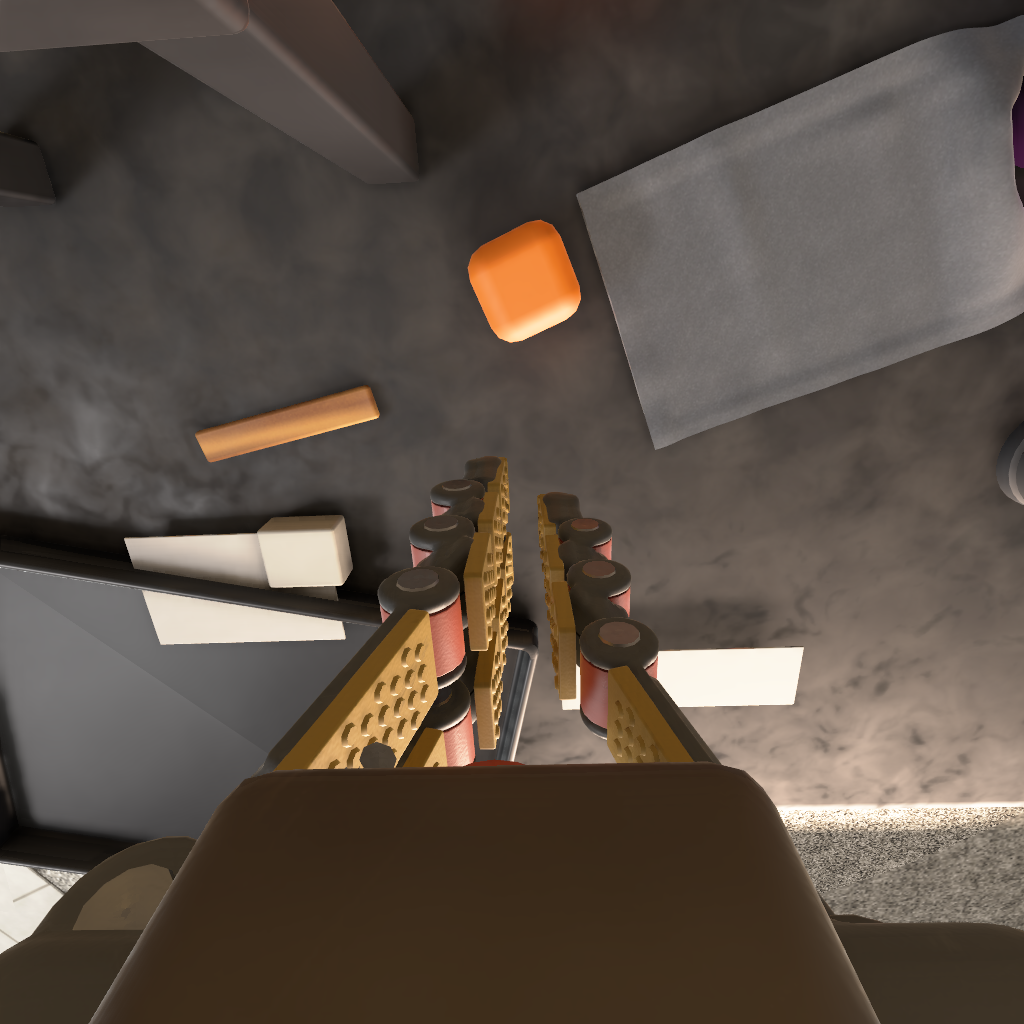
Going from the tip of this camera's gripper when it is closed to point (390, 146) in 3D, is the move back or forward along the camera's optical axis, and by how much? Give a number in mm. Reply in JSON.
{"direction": "forward", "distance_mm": 110}

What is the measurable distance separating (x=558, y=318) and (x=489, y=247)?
5.7 centimetres

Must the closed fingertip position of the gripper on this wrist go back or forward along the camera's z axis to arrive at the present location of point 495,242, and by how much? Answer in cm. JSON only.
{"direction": "forward", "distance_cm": 15.9}

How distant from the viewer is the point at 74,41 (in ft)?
0.438

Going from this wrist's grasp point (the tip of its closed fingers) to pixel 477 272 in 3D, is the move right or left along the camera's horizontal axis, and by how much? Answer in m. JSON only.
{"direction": "left", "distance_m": 0.024}

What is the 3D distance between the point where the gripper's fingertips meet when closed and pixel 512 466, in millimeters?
265

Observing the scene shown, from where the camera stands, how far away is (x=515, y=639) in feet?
1.467

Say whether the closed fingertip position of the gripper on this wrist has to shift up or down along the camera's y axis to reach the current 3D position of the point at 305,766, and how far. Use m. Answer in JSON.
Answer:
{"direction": "down", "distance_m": 0.020}

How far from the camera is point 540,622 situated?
483mm

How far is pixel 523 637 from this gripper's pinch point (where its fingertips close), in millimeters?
298

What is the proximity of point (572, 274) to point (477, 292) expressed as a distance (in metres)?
0.058

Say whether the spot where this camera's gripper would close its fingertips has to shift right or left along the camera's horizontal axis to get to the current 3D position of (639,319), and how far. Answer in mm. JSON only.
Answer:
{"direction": "right", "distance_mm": 84}

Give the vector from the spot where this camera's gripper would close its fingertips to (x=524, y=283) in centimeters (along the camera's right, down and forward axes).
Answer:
(0.4, -14.4, 16.0)

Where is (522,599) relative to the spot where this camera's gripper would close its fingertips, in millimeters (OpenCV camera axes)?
(5, 65, 306)

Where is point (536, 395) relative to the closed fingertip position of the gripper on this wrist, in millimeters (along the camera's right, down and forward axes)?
(14, -95, 240)

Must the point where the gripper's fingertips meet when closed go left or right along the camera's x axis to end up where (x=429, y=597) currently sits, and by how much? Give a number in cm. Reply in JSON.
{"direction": "left", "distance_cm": 1.8}

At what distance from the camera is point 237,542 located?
43.6 cm

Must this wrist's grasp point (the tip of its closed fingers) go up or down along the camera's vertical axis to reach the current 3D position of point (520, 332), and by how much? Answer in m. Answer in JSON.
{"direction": "up", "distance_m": 0.120}

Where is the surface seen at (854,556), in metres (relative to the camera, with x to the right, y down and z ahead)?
(0.277, 0.036, 0.452)

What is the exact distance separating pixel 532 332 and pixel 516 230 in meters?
0.058
